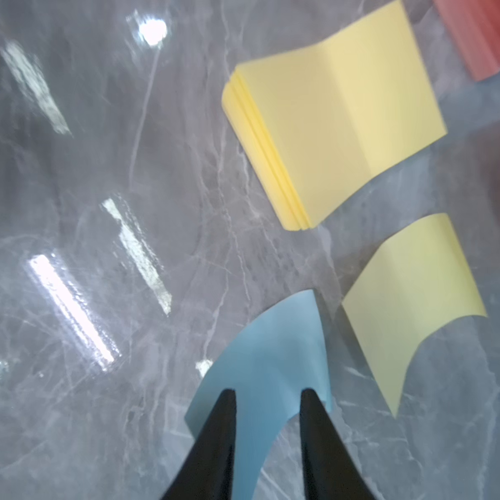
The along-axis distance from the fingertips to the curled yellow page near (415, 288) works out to 4.5cm.
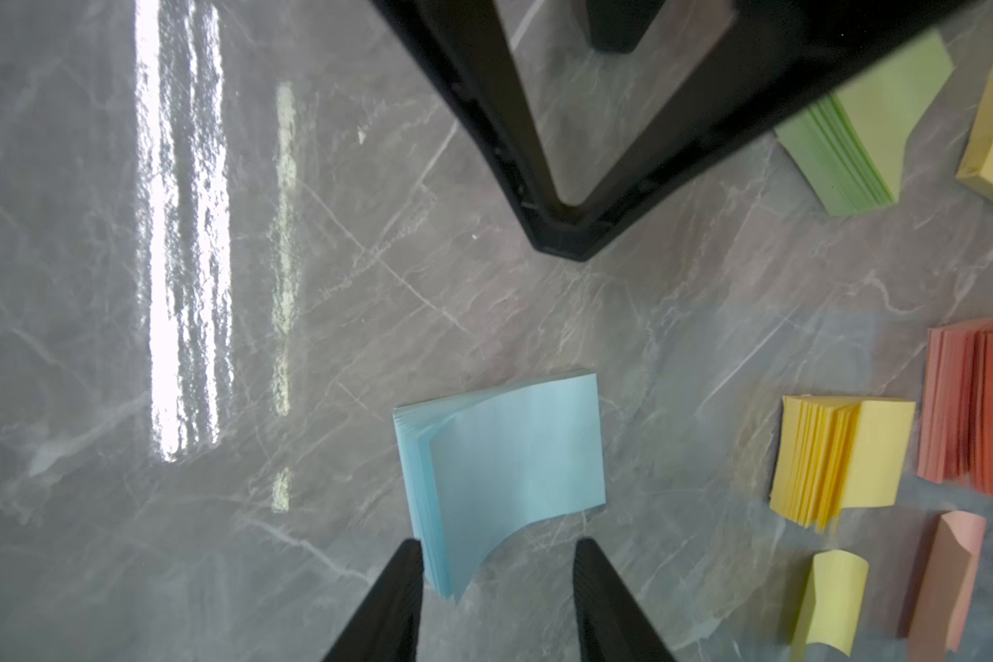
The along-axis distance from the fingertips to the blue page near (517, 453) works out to 4.9cm.
